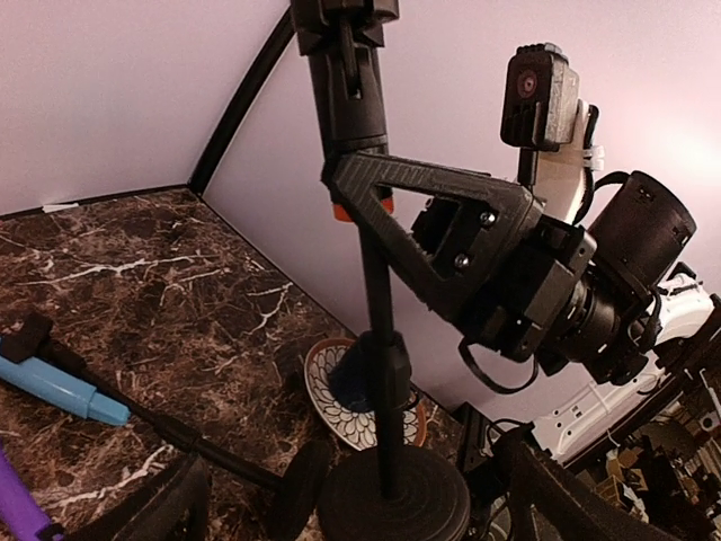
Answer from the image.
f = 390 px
Tell me the distance from the viewpoint to the spot at (x=358, y=160). Answer in m.
0.14
Identify whichever of the spot at (x=336, y=30) and the spot at (x=59, y=59) lies farther from the camera.
spot at (x=59, y=59)
Find the distance between the spot at (x=180, y=241) and the camera. Answer in m.
0.58
How far does the spot at (x=194, y=521) lie from the point of view of this shot (m)?
0.08
I need to know if the spot at (x=196, y=437) is closer than 0.2m to the camera.
nope
Distance from the spot at (x=196, y=437) to the spot at (x=194, y=521) (m)?
0.26
Can you estimate how far the spot at (x=358, y=160) is from the spot at (x=180, y=241) (m)?
0.52
From where this photo was taken, how far away is the spot at (x=665, y=390) (m)?
0.55
